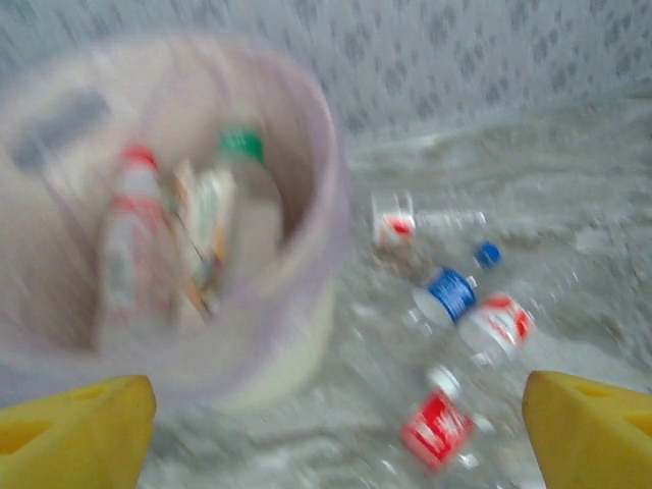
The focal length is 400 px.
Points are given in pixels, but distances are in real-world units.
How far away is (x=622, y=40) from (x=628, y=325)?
446mm

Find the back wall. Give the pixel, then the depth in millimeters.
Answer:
[489,52], 575 millimeters

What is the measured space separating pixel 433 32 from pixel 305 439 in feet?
1.74

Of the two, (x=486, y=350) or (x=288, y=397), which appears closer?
(x=486, y=350)

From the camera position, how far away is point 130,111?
0.35 m

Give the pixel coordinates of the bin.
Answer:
(306, 336)

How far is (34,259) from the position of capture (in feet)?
1.09

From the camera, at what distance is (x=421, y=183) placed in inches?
23.48

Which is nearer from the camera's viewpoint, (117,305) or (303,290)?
(303,290)

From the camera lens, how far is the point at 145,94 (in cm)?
34.2

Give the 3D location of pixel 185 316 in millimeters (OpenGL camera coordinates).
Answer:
(-95, -47, -262)

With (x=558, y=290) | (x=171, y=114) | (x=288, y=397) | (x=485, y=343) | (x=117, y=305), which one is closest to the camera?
(x=117, y=305)

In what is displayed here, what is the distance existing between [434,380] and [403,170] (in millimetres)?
323

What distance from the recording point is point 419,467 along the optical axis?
1.345 ft

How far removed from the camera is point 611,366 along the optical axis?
17.62 inches

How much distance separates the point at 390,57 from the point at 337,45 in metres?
0.08

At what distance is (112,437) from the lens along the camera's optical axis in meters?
0.08

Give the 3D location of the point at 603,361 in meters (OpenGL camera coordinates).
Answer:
(0.311, -0.132, -0.451)

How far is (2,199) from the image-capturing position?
1.002 ft
